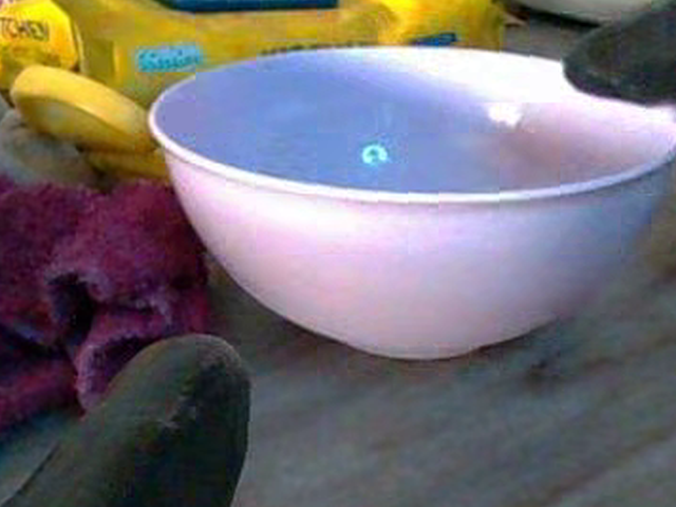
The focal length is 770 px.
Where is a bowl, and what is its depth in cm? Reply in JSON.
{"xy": [403, 213], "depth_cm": 16.6}
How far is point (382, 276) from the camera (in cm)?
17.9
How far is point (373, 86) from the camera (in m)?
0.27
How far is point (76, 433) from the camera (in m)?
0.07
